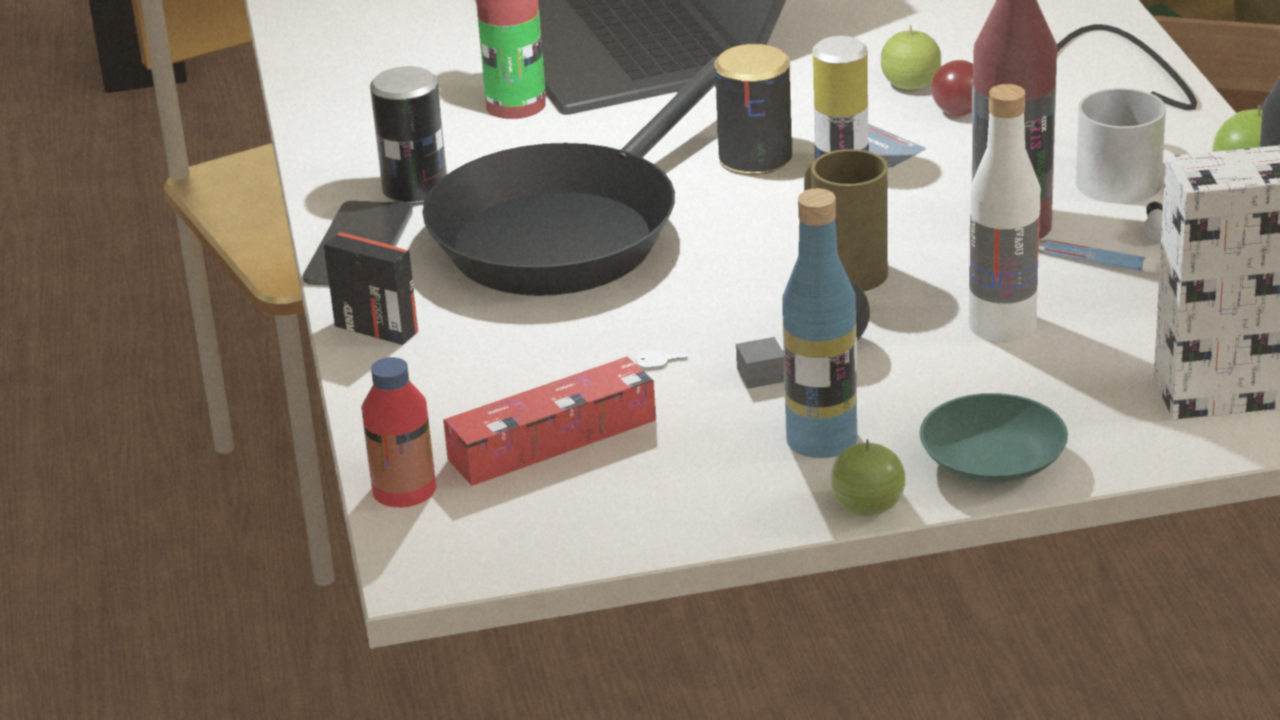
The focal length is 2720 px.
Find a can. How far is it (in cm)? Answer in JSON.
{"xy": [408, 132], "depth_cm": 262.5}
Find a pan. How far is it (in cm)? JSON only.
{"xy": [559, 208], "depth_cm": 264.1}
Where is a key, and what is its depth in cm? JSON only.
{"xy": [657, 359], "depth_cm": 240.2}
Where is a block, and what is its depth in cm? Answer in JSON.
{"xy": [760, 362], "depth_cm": 234.9}
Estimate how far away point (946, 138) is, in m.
2.73
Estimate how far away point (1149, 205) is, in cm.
255.3
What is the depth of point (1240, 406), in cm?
228.4
